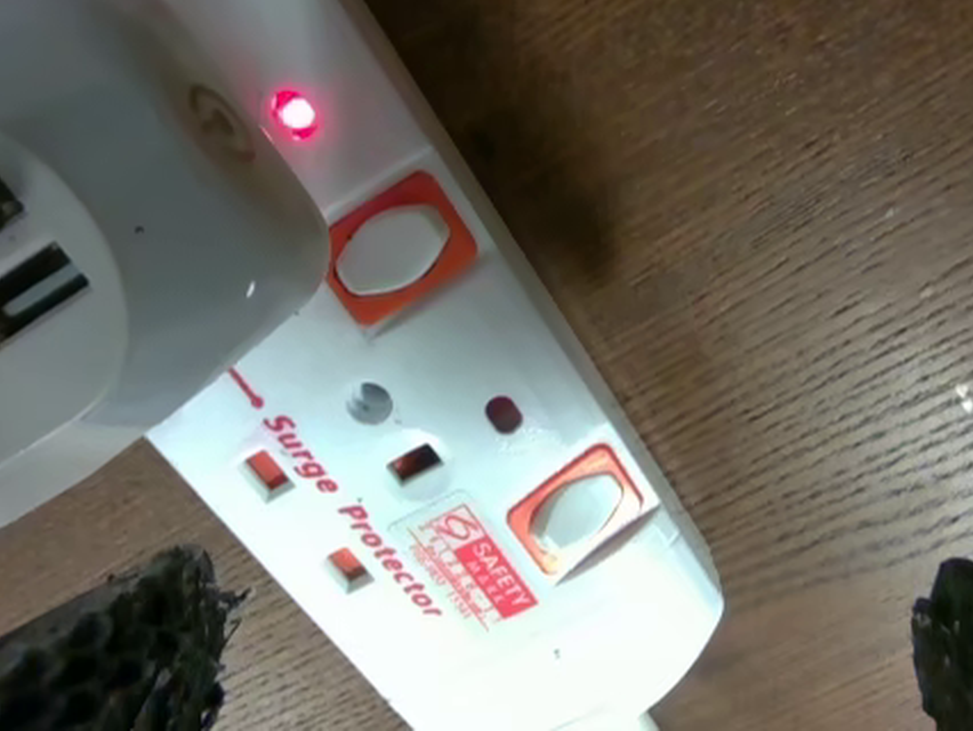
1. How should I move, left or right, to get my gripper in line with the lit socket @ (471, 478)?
left
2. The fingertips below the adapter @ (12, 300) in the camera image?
yes
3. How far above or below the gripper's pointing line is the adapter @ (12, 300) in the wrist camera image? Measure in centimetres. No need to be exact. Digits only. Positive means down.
-4
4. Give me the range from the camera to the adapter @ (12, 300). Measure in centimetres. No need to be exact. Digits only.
8
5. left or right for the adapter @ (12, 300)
left
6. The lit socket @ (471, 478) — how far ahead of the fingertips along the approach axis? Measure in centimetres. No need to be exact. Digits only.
3
